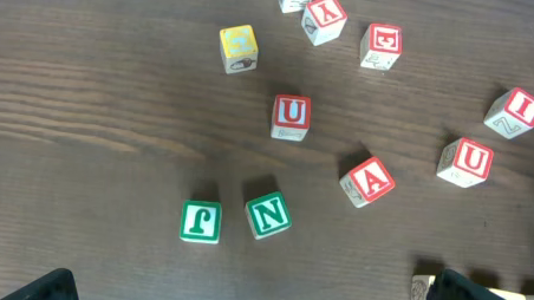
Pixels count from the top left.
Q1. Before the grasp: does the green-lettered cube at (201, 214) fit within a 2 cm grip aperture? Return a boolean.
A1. False

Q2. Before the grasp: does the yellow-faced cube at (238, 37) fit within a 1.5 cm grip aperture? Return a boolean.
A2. False

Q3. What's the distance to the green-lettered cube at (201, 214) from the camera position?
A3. 30.2 cm.

